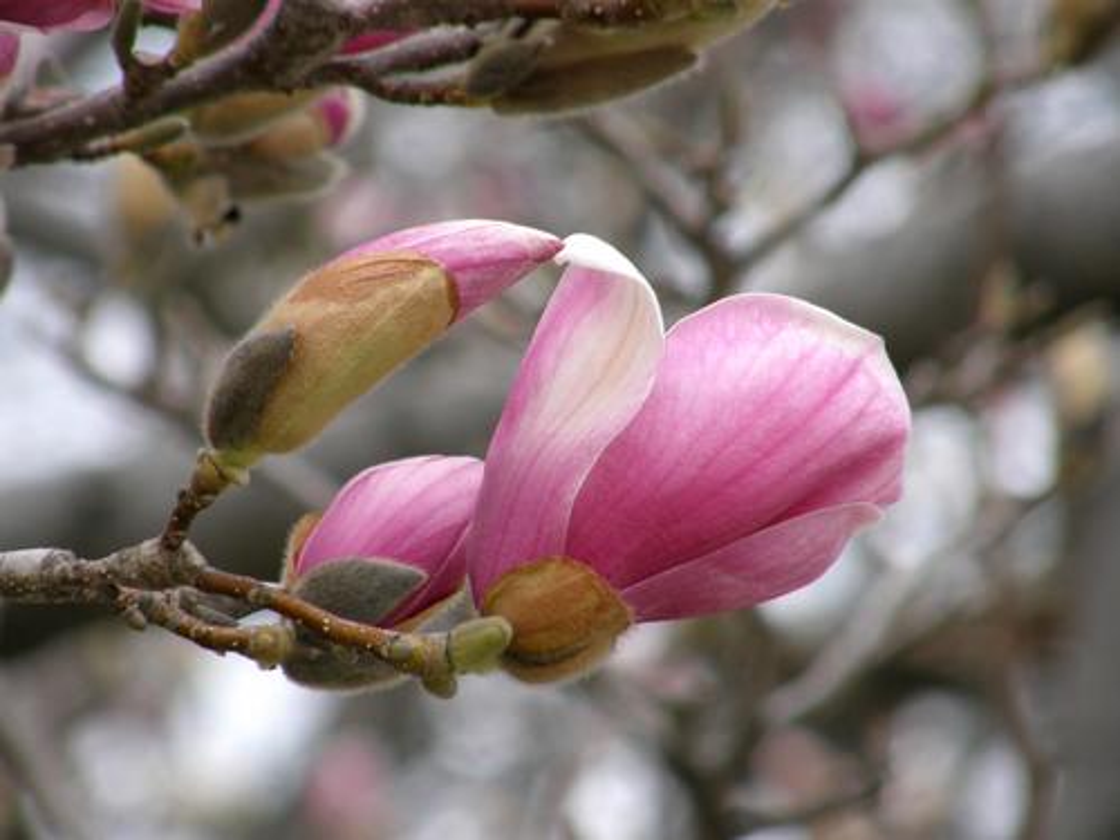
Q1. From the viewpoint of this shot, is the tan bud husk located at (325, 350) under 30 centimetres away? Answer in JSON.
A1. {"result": false}

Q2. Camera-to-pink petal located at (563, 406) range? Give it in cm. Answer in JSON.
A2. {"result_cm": 38.9}

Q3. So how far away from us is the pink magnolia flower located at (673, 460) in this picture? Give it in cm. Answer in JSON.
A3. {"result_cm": 38.9}

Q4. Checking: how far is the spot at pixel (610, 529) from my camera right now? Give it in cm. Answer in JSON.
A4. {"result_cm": 39.3}

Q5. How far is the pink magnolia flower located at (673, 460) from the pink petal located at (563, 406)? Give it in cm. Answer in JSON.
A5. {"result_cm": 1.6}

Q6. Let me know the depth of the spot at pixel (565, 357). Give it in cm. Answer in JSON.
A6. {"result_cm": 38.9}

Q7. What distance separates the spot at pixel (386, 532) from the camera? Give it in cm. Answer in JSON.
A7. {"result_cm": 39.6}

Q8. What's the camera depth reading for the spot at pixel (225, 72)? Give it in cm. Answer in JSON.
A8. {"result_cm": 41.0}

